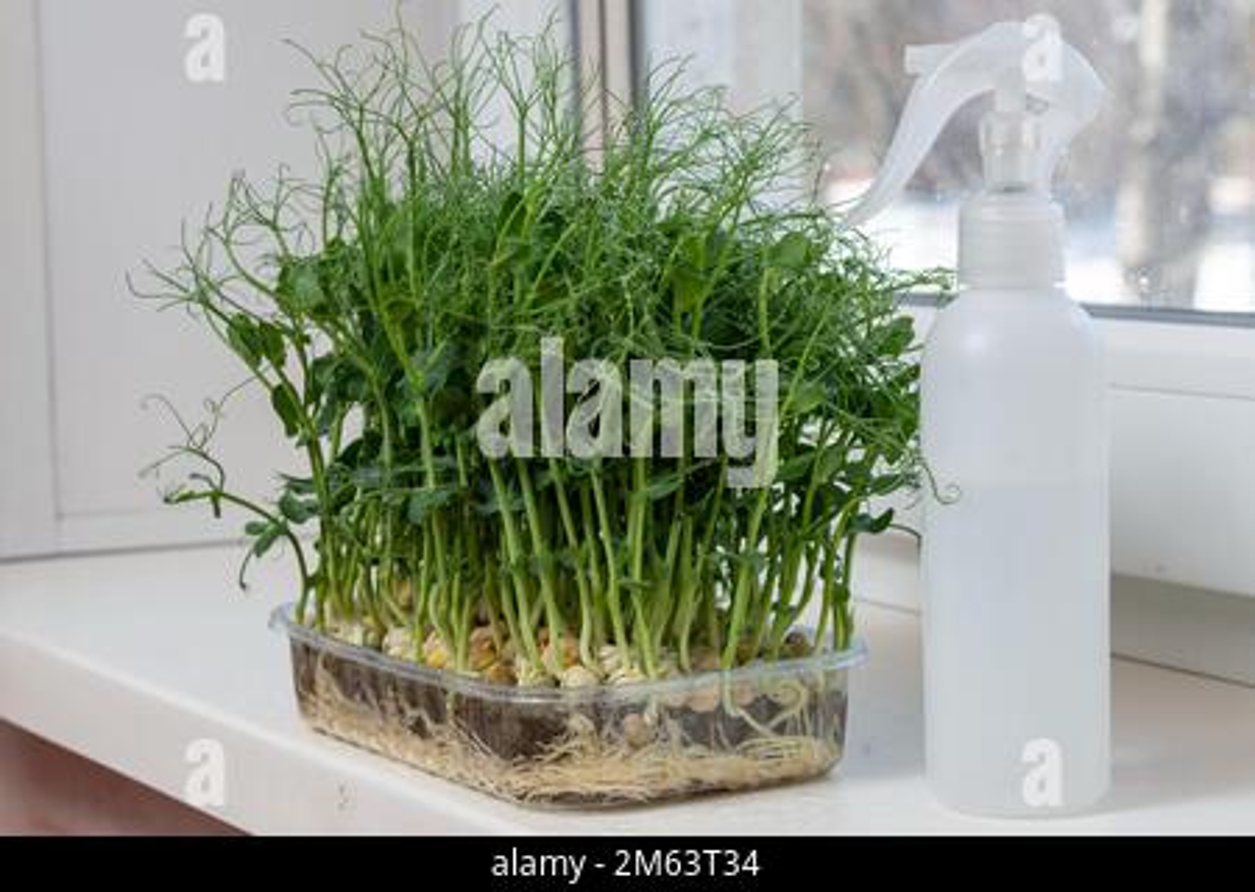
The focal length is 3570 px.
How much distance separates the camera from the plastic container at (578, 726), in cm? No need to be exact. 92
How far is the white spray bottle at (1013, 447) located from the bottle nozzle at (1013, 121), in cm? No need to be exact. 9
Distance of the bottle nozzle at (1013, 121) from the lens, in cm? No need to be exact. 92
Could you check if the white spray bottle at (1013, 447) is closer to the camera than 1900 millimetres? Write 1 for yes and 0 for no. 1
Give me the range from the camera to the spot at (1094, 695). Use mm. 927
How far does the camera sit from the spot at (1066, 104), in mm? 942
